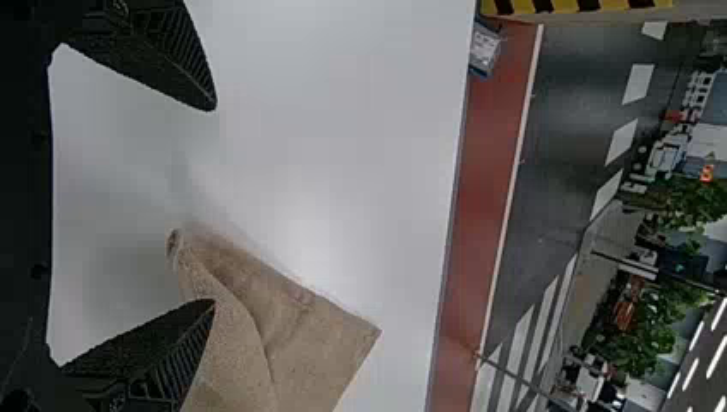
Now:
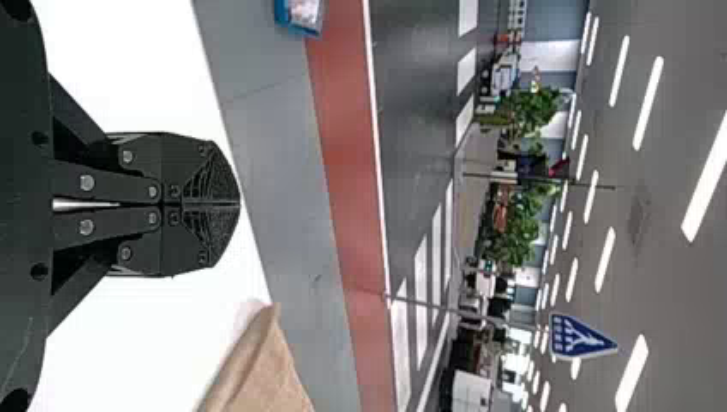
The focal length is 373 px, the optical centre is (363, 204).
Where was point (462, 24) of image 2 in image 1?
[628, 92]
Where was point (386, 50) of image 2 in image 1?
[543, 105]
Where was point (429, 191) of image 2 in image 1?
[549, 260]
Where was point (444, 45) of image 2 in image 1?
[604, 110]
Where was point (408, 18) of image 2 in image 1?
[574, 76]
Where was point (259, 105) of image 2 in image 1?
hidden
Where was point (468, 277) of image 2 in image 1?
[569, 368]
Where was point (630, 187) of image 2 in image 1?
out of view
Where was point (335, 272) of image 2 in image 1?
[436, 312]
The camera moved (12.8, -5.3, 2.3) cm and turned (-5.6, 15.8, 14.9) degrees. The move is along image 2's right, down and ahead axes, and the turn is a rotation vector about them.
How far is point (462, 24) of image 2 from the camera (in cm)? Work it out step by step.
Match in image 1: (628, 92)
Lens distortion: small
Corrected for the turn = (628, 92) rotated by (5.6, -15.8, -14.9) degrees = (467, 22)
Shift in x = 467 − 462 = 5 px, too small to triangulate
Depth by eye ≈ 614.0 cm
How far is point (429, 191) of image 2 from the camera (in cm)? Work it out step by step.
Match in image 1: (549, 260)
Lens distortion: small
Corrected for the turn = (549, 260) rotated by (5.6, -15.8, -14.9) degrees = (437, 188)
Shift in x = 437 − 429 = 8 px, too small to triangulate
Depth by eye ≈ 528.6 cm
